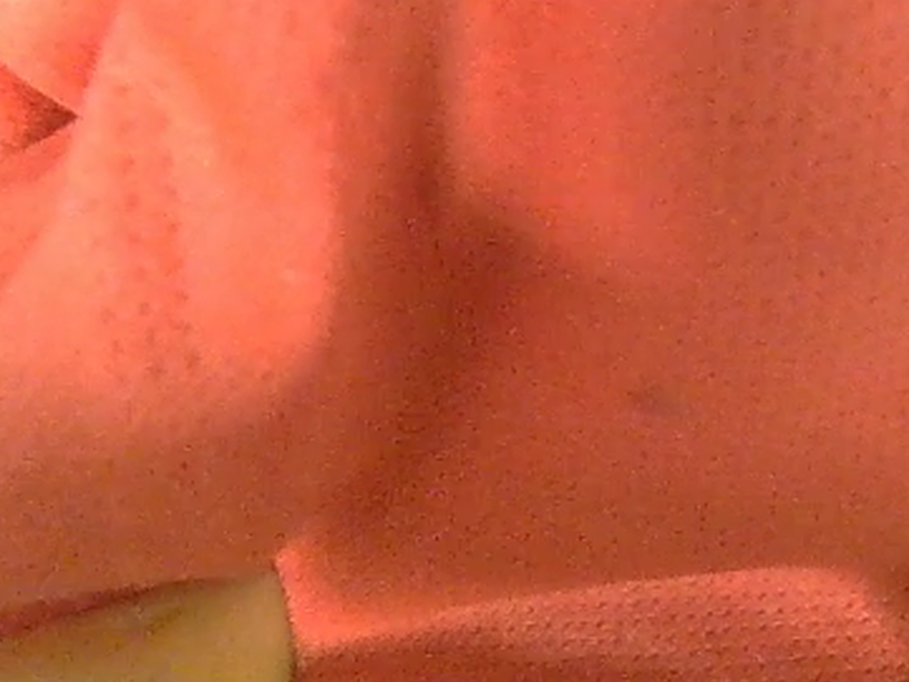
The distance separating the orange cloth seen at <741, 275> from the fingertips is 3.7 cm.
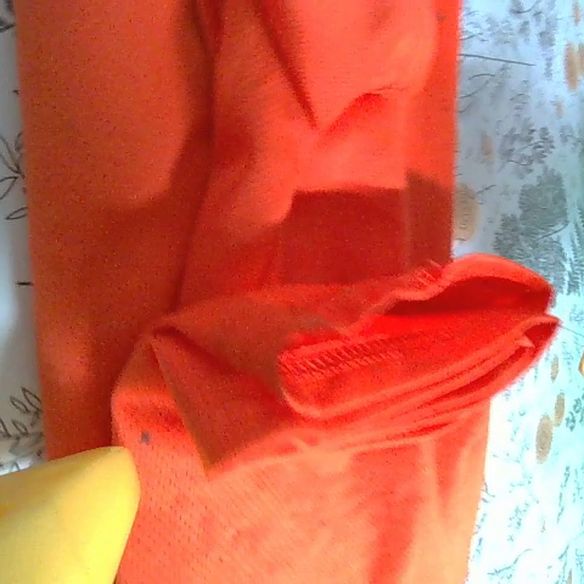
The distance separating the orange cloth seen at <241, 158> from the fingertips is 7.9 cm.
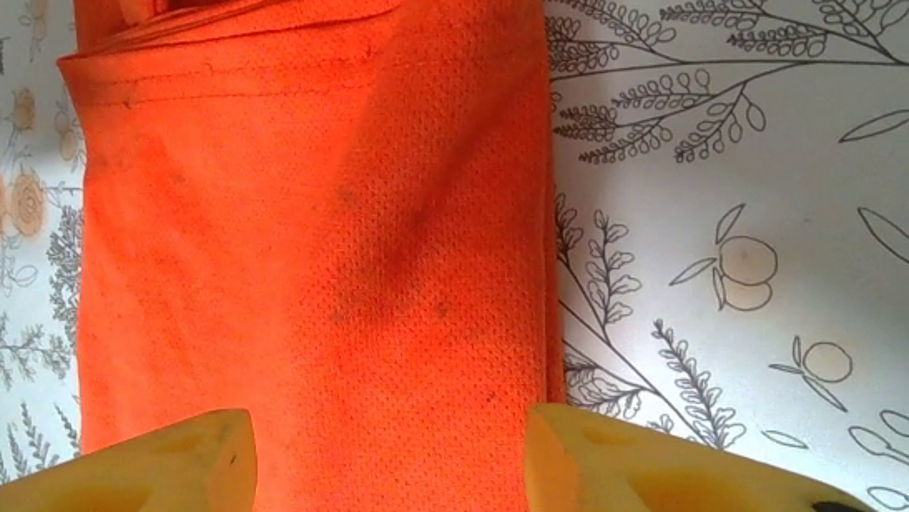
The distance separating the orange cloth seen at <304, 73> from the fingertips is 8.5 cm.
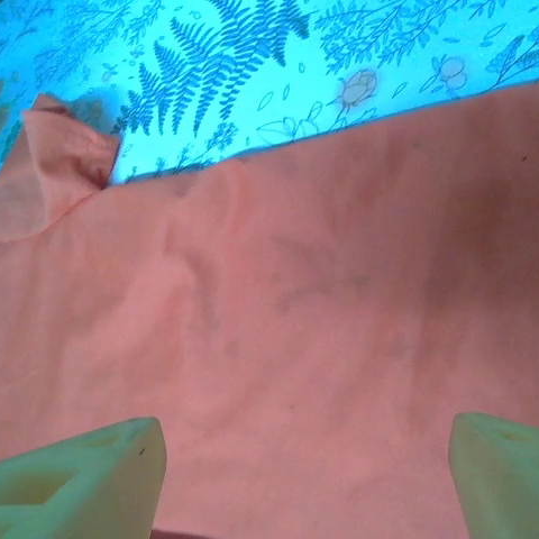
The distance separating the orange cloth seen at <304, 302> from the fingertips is 11.6 cm.
